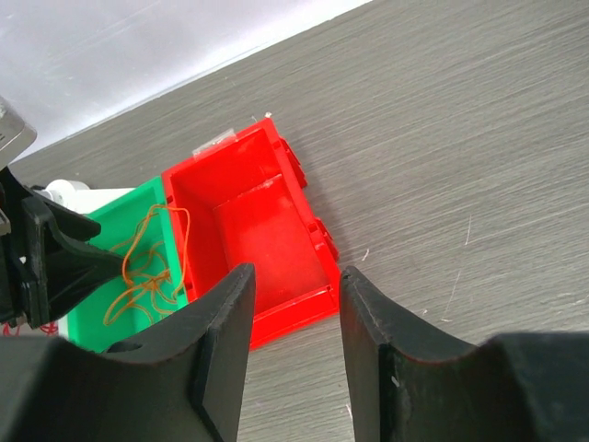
Prompt: Could you estimate how far the spot at pixel (281, 272) is from the camera? Reply in plain English.
Response: Maybe 15.4 in.

Prompt: Can you see whether the spot at pixel (338, 125) or the spot at pixel (202, 397) is farther from the camera? Reply in plain English.
Response: The more distant is the spot at pixel (338, 125).

Prompt: Along the viewing direction, how far away is the spot at pixel (525, 308)? Reply in plain English.
Response: 12.1 in, roughly.

Prompt: Distance from camera: which is greater, the spot at pixel (288, 180) or the spot at pixel (239, 240)? Reply in plain English.
Response: That's the spot at pixel (239, 240).

